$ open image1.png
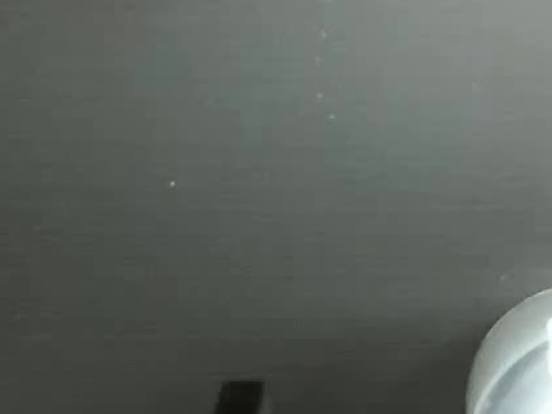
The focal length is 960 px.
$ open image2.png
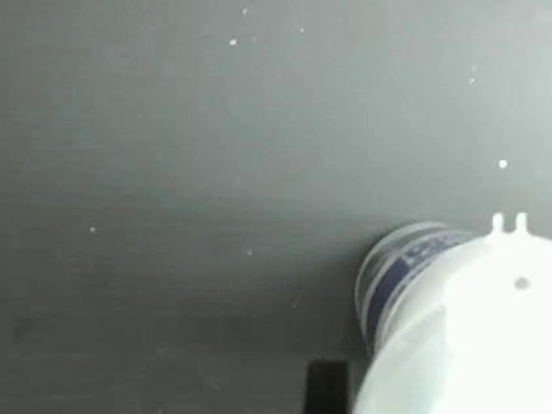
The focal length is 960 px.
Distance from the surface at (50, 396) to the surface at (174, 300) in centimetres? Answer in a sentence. The surface at (174, 300) and the surface at (50, 396) are 6.7cm apart.
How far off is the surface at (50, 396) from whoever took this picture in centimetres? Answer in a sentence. The distance between the lens and the surface at (50, 396) is 41.4cm.
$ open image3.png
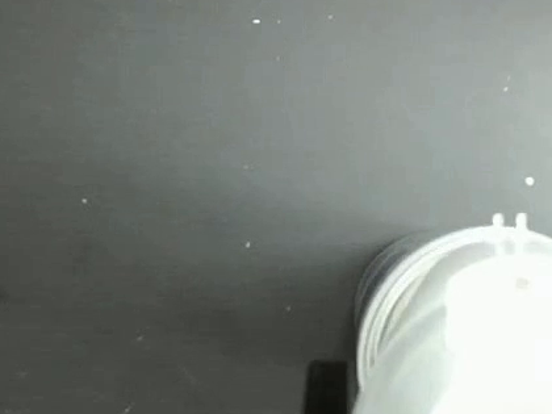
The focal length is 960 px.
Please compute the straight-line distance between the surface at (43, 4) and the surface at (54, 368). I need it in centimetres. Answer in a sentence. The distance separating the surface at (43, 4) and the surface at (54, 368) is roughly 14.1cm.
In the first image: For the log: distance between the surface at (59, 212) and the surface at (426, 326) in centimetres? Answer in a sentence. Measured point to point, the surface at (59, 212) and the surface at (426, 326) are 10.2cm apart.
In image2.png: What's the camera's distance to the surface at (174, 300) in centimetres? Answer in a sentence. From the lens, the surface at (174, 300) is about 41.1cm away.
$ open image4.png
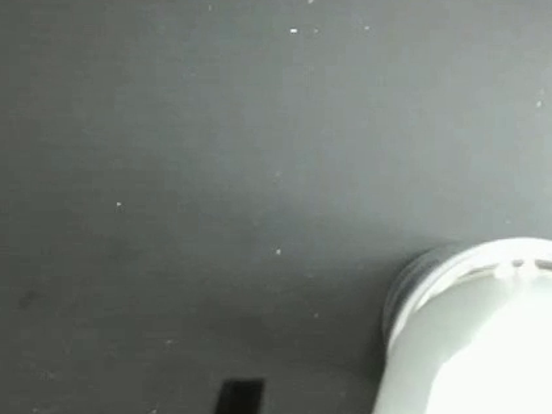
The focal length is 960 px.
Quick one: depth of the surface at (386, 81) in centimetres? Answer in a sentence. In this image, the depth of the surface at (386, 81) is roughly 38.0cm.
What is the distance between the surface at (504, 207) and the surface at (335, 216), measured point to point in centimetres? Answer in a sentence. A string stretched from the surface at (504, 207) to the surface at (335, 216) would measure 6.6cm.
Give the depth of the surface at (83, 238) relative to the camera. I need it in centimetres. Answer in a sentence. The range from the camera to the surface at (83, 238) is 39.0cm.
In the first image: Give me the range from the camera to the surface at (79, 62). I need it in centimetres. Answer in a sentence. The surface at (79, 62) has a depth from the camera of 26.0cm.
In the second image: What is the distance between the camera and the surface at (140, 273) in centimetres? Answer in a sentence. The camera sees the surface at (140, 273) at a depth of 41.1cm.
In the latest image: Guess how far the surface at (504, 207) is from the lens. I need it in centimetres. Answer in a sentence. The surface at (504, 207) sits 37.4cm from the camera.
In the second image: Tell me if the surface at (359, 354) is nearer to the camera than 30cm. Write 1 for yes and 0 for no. 0
